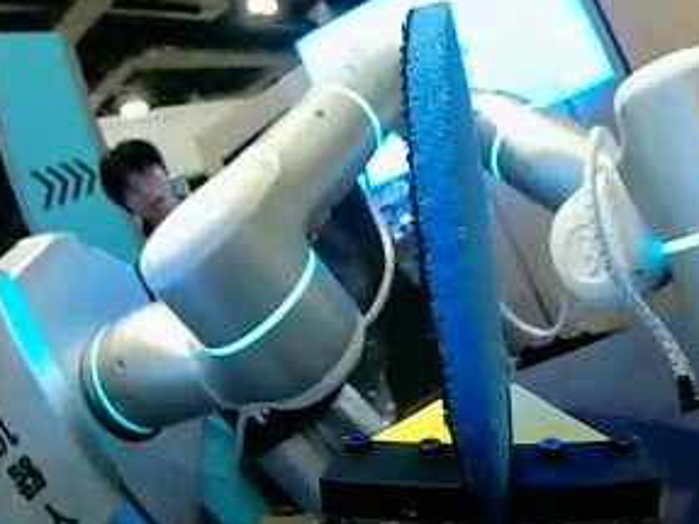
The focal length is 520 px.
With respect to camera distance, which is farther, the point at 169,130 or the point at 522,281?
the point at 169,130

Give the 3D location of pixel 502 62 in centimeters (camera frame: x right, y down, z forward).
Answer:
(52.9, -71.5, 167.3)

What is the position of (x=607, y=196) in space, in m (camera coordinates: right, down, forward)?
(0.154, -0.038, 0.278)

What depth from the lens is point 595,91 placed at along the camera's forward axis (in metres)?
1.64

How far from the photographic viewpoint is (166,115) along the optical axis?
3821 millimetres

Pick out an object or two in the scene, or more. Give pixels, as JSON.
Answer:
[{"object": "insole", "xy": [454, 281]}]

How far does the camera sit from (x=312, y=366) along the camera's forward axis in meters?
0.39

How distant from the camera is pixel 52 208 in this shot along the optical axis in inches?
85.24

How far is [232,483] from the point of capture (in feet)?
8.02

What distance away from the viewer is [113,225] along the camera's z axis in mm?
2461

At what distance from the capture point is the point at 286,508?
2463 millimetres

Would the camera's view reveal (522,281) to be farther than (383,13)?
Yes

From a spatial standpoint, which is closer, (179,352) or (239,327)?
(239,327)

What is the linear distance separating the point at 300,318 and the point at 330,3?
5828mm

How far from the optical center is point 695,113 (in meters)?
0.23

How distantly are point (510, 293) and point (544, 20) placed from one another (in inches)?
50.73

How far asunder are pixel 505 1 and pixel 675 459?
160.6 centimetres

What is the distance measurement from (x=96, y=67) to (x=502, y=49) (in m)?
4.68
